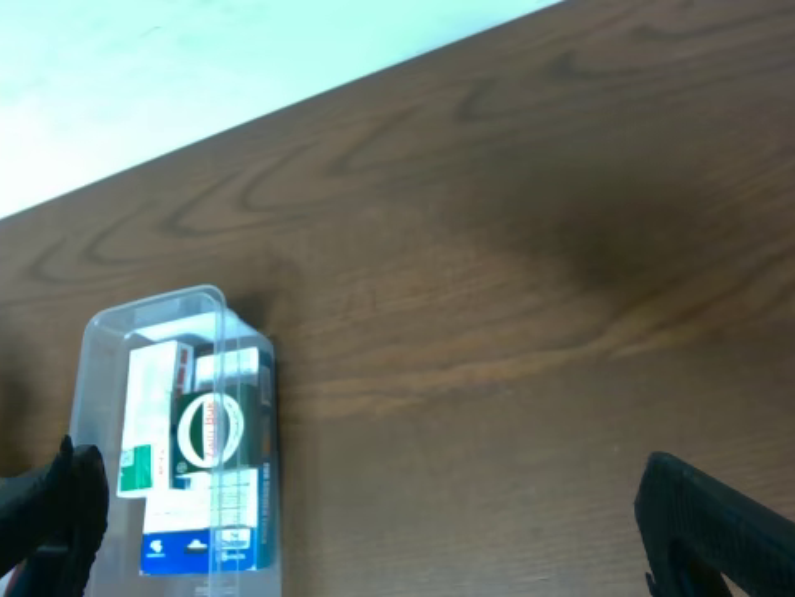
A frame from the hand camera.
the container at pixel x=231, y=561 L-R distance from jaws: Left: 103 mm.
forward reach from the gripper tips to the container: 201 mm.
in-hand camera vertical offset from the tool axis to the container: Down: 265 mm.
